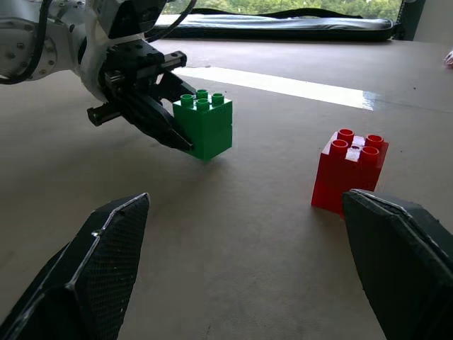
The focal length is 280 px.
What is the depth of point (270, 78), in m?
0.378
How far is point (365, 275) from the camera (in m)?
0.080
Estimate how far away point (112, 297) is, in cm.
7.0
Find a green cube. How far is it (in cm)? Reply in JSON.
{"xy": [203, 115], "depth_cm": 19.7}
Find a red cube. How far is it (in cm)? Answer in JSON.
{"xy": [351, 161], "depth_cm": 15.6}
